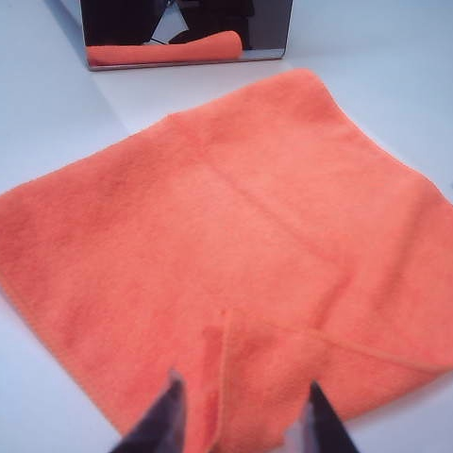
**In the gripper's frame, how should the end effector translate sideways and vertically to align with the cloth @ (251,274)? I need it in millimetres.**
Left by 14 mm, down by 75 mm.

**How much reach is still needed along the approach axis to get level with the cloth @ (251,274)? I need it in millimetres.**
~153 mm.

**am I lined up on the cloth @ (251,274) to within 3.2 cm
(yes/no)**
No.

